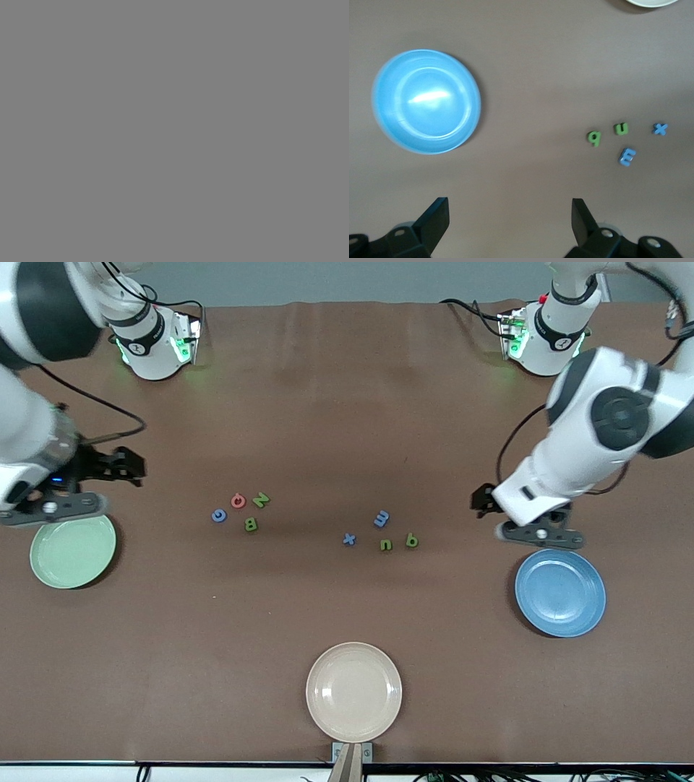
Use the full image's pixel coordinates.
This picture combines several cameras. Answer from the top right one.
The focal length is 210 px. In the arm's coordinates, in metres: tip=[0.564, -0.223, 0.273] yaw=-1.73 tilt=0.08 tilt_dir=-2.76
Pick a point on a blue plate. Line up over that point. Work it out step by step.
Blue plate: at (428, 103)
Where the gripper would land: (512, 139)
Gap right in the image ~ -0.167 m
Gap up in the image ~ 0.082 m
Image right, in the arm's axes = (cos(yaw), sin(yaw)) = (cos(-1.73), sin(-1.73)) = (-0.159, -0.987)
Image up, in the arm's axes = (-sin(yaw), cos(yaw)) = (0.987, -0.159)
Move = gap right * image right + gap up * image up = -0.167 * (-0.159, -0.987) + 0.082 * (0.987, -0.159) = (0.107, 0.152) m
Goal = tip + move = (0.564, -0.223) + (0.107, 0.152) = (0.671, -0.071) m
Distance to move = sqrt(0.107**2 + 0.152**2) = 0.186 m
Lined up before moving (within 0.02 m)? 0.186 >= 0.02, so no
